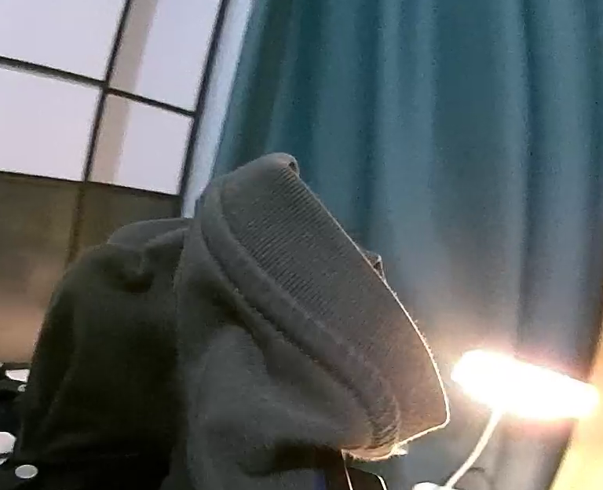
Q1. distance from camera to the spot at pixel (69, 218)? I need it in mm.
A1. 556mm

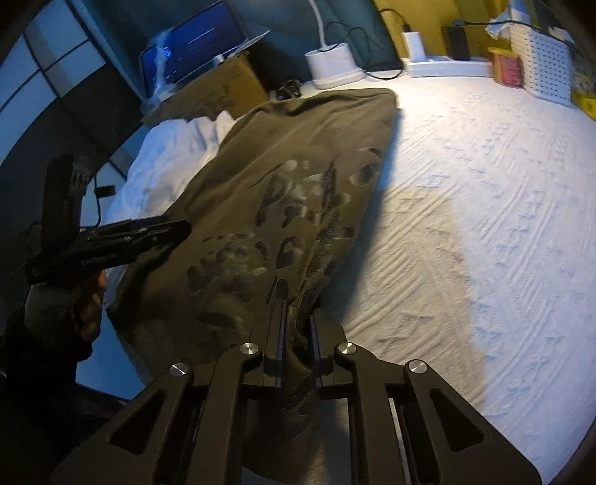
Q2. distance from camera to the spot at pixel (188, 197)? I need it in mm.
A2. 216mm

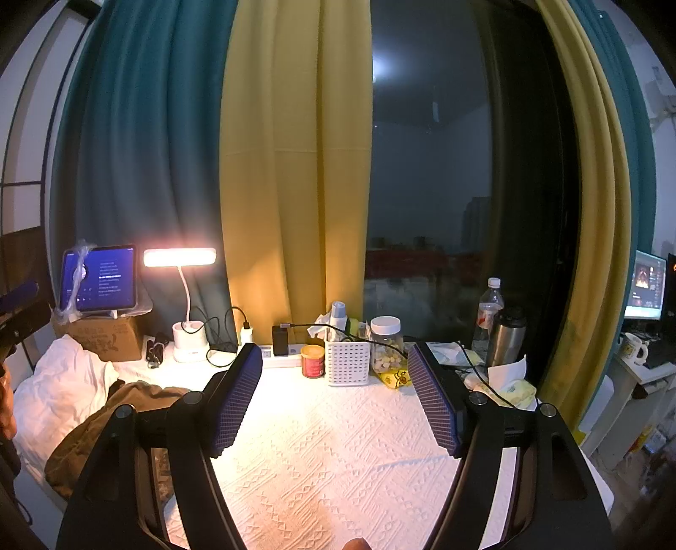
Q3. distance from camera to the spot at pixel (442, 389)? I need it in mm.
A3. 78mm

